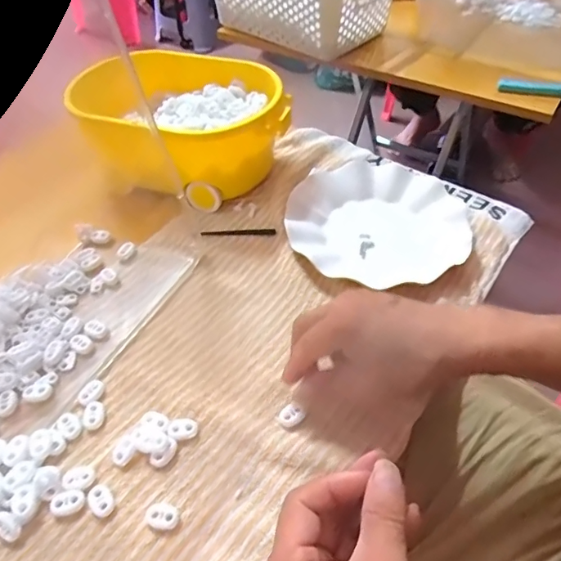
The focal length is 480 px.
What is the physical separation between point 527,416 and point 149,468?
29.9cm

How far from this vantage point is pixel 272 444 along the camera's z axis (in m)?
0.356

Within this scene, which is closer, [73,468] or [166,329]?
[73,468]

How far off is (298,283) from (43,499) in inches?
10.53

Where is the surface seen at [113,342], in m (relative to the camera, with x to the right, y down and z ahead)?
(-0.148, 0.055, 0.421)

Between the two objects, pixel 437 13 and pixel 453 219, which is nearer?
pixel 453 219

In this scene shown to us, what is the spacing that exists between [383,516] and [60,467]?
0.241m

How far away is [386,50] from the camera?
894mm

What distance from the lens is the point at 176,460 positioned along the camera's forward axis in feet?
1.166

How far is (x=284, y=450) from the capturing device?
35.1 cm

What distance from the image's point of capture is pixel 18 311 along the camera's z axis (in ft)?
1.431

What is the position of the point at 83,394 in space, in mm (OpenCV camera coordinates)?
(-160, 93, 387)

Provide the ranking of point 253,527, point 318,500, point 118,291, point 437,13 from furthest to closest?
1. point 437,13
2. point 118,291
3. point 253,527
4. point 318,500

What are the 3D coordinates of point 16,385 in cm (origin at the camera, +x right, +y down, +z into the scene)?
(-21.5, 8.6, 38.8)

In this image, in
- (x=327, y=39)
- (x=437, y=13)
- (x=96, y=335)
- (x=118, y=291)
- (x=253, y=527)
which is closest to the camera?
(x=253, y=527)

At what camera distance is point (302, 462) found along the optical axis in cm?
34.4

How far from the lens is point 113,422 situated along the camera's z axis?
1.230 feet

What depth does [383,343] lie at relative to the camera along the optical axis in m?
0.313

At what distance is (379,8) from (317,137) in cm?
35.1

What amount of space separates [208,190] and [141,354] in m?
0.194

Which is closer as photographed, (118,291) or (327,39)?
(118,291)

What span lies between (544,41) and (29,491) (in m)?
1.080

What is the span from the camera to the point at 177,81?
1.984 ft
